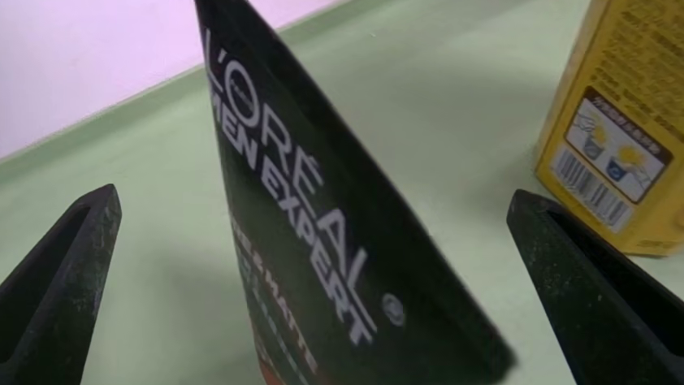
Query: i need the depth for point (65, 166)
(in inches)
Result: 8.8 inches
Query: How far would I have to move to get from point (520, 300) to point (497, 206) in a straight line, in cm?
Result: 3.7 centimetres
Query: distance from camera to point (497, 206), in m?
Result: 0.203 metres
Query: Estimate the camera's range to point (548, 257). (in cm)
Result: 11.1 centimetres
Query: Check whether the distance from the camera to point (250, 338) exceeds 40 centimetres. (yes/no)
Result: no
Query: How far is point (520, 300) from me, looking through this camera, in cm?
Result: 18.2 centimetres
